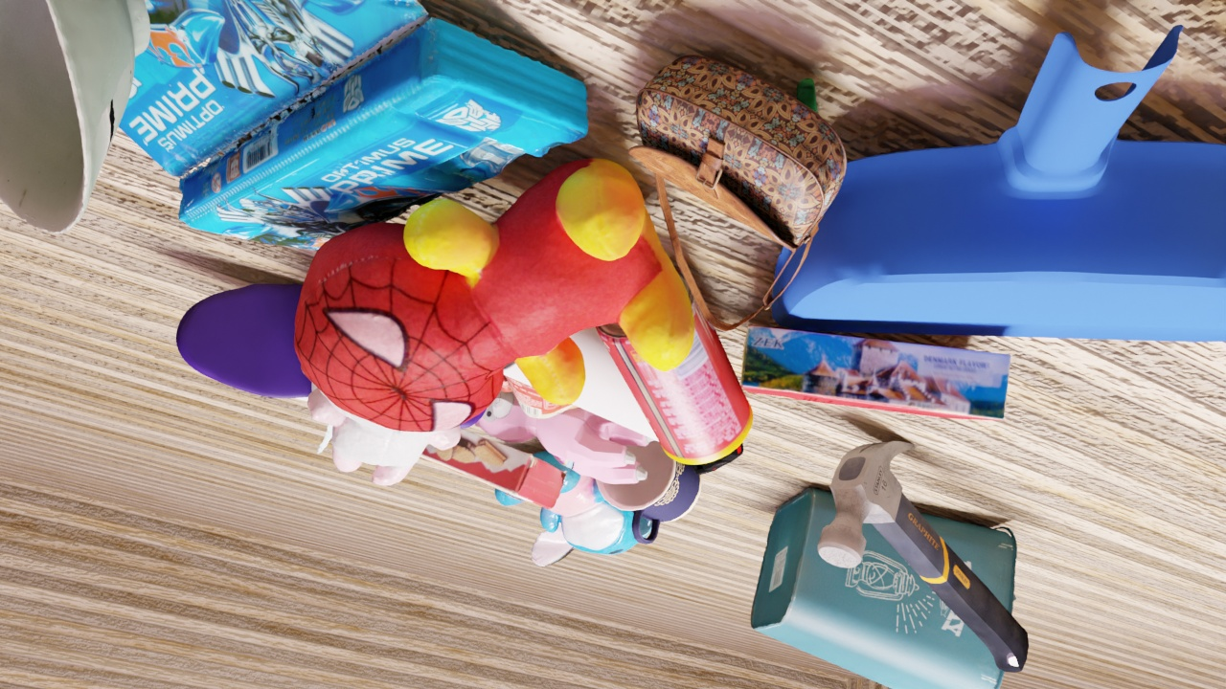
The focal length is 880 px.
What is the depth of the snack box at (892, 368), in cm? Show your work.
Edge pixels: (743, 357), (1006, 390)
True size ~ 16.7 cm
Size in the image = sqrt((1006 - 743)**2 + (390 - 357)**2) = 265 px
Depth = focal length * true size / size in the image = 880 * 16.7 / 265 = 55.5 cm
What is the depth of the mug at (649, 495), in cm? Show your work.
Edge pixels: (631, 531), (700, 475)
True size ~ 8.8 cm
Size in the image = sqrt((700 - 631)**2 + (531 - 475)**2) = 89 px
Depth = focal length * true size / size in the image = 880 * 8.8 / 89 = 87.0 cm
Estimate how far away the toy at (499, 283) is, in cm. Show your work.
Edge pixels: (296, 351), (666, 253)
True size ~ 20.7 cm
Size in the image = sqrt((666 - 296)**2 + (351 - 253)**2) = 383 px
Depth = focal length * true size / size in the image = 880 * 20.7 / 383 = 47.6 cm
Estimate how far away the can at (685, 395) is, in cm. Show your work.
Edge pixels: (615, 324), (696, 466)
True size ~ 10.5 cm
Size in the image = sqrt((696 - 615)**2 + (466 - 324)**2) = 163 px
Depth = focal length * true size / size in the image = 880 * 10.5 / 163 = 56.7 cm
